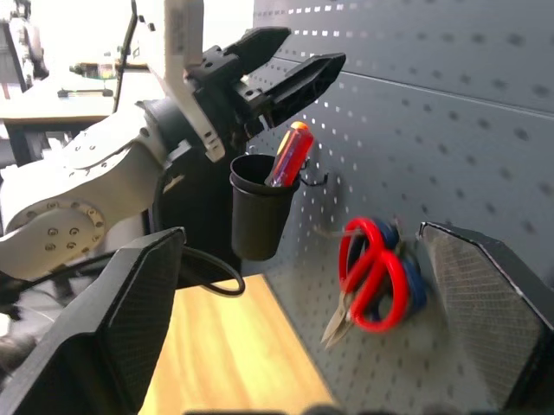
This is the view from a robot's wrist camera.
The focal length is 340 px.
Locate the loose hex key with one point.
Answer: I can't tell, because I don't see any loose hex key.
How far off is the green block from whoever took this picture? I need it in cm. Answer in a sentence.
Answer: This photo doesn't show any green block.
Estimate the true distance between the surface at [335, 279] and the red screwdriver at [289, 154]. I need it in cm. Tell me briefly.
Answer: Around 16.0 cm, point to point.
